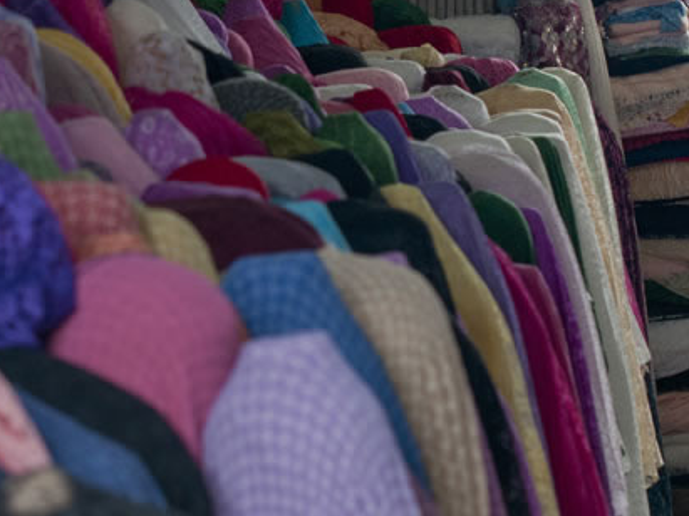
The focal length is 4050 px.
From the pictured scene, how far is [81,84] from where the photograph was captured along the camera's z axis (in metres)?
3.94

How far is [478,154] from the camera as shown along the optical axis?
4.63 meters

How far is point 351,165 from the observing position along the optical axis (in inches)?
147

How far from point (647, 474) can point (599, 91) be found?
175 inches

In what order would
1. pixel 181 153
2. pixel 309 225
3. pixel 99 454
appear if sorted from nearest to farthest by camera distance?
pixel 99 454, pixel 309 225, pixel 181 153

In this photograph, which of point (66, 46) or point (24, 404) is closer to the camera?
point (24, 404)

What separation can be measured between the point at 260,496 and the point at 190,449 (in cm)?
13

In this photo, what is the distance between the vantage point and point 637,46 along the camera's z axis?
10577 mm

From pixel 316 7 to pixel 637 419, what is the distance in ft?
10.8

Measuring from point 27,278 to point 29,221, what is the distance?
8 cm

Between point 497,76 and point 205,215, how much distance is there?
4.90 metres

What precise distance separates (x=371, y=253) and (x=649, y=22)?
24.5 feet

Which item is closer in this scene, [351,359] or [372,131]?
[351,359]

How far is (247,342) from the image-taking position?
2.25 m

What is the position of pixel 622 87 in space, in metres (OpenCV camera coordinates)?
(0.73, -0.45, 10.62)

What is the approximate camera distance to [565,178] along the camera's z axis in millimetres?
5451

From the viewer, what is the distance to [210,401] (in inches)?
87.2

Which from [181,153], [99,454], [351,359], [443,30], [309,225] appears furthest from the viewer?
[443,30]

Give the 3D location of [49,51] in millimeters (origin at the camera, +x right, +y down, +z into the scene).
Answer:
(-290, -203, 3973)

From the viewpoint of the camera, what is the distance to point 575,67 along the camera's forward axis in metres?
9.83

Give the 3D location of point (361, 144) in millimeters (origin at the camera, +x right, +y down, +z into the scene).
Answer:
(17, -116, 4165)

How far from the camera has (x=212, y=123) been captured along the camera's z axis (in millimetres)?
4016
